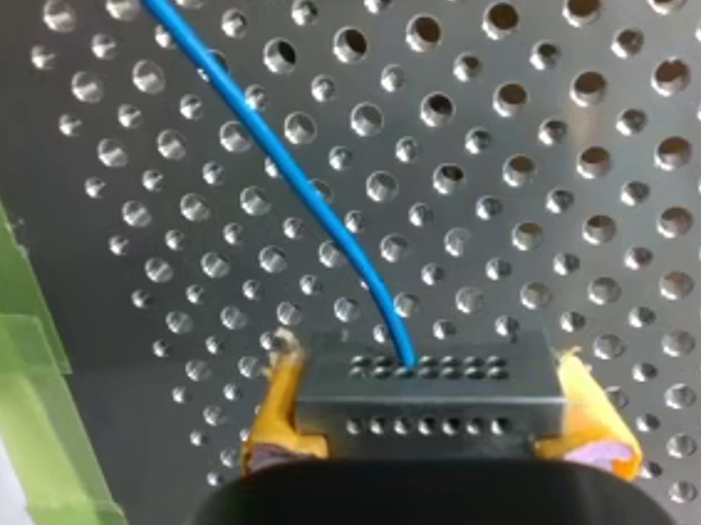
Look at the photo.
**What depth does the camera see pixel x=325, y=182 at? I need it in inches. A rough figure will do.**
Looks like 9 inches.

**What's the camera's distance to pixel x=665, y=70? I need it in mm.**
The depth is 186 millimetres.

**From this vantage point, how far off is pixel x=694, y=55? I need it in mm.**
The depth is 180 millimetres.

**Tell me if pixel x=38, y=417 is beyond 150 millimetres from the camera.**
Yes.

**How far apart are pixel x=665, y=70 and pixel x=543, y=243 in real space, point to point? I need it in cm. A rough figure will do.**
Approximately 6 centimetres.

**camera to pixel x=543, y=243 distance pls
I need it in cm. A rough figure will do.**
Somewhere near 21 centimetres.

